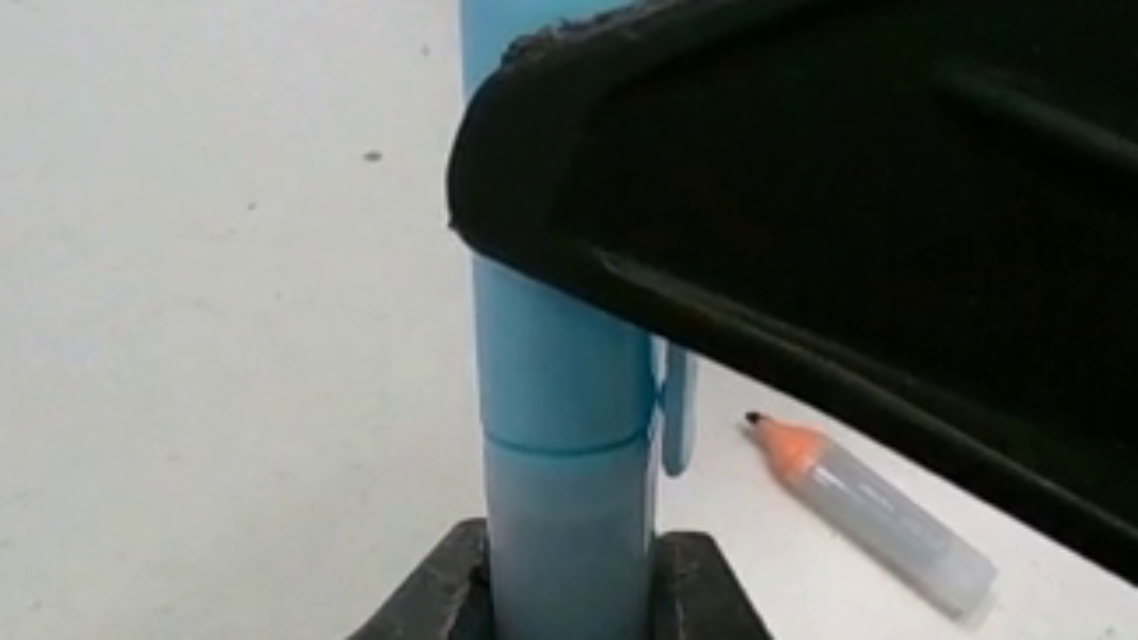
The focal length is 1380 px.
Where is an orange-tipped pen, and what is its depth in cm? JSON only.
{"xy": [877, 519], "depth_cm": 47.9}
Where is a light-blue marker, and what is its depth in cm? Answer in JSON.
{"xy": [565, 320], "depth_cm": 10.4}
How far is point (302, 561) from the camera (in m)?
0.425
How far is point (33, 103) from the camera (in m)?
0.516
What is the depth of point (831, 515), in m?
0.482
